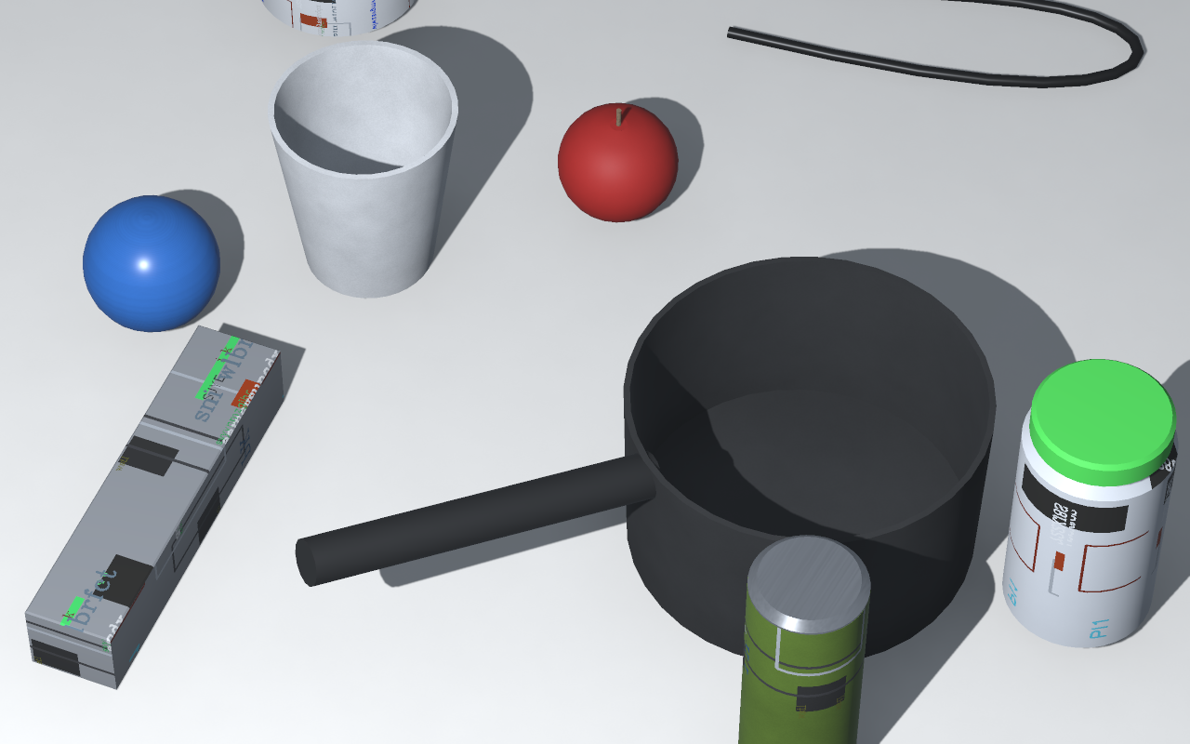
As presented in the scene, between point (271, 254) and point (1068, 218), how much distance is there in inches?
15.72

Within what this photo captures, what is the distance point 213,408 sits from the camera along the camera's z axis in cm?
203.9

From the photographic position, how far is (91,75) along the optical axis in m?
2.231

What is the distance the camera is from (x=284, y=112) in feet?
6.880

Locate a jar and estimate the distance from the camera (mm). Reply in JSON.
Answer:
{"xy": [1090, 503], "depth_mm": 1913}

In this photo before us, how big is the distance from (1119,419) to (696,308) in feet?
0.725

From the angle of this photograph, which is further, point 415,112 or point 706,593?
point 415,112

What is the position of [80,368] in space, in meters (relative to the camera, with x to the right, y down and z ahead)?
(-0.250, -0.002, 2.105)

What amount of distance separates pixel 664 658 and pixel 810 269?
0.643 ft

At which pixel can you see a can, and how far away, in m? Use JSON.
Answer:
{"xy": [804, 644], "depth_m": 1.851}

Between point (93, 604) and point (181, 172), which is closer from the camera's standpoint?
point (93, 604)

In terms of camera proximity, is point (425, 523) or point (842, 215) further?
point (842, 215)

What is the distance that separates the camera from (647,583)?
2018mm

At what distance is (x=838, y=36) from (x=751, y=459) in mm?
290

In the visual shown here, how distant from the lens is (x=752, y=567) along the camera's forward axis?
6.120 feet

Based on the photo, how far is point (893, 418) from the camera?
6.836 ft

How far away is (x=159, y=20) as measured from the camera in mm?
2257

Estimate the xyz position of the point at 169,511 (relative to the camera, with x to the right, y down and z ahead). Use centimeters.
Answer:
(-19.6, 6.4, 200.0)

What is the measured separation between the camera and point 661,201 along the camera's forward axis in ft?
7.055
